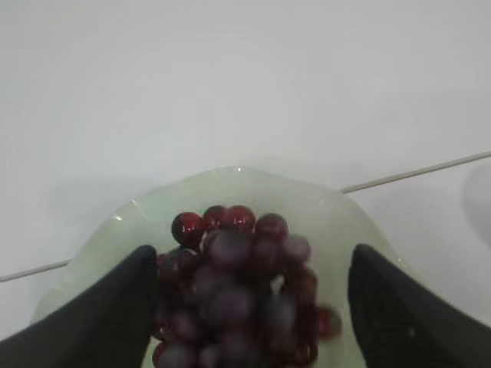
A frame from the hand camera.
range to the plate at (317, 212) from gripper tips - 15.5 cm.
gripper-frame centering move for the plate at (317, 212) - 4.8 cm right, 5.0 cm down.
